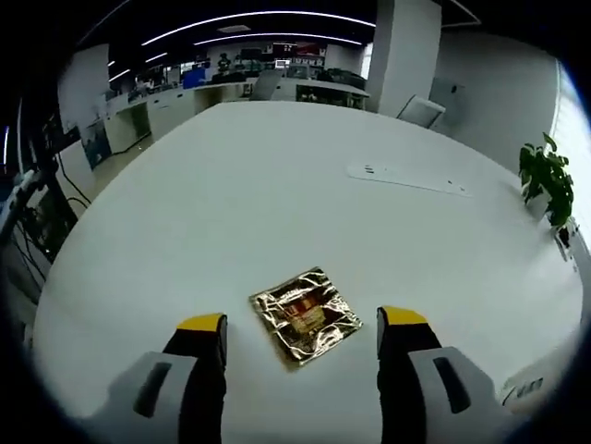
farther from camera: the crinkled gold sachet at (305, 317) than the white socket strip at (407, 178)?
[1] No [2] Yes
[1]
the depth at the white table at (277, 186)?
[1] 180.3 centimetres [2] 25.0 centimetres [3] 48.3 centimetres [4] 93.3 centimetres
[2]
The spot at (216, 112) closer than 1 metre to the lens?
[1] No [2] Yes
[2]
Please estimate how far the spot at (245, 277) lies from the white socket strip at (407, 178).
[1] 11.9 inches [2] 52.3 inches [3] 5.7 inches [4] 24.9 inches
[1]
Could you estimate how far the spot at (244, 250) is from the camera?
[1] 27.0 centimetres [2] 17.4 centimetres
[2]
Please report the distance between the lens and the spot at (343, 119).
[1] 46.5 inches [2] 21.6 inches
[2]
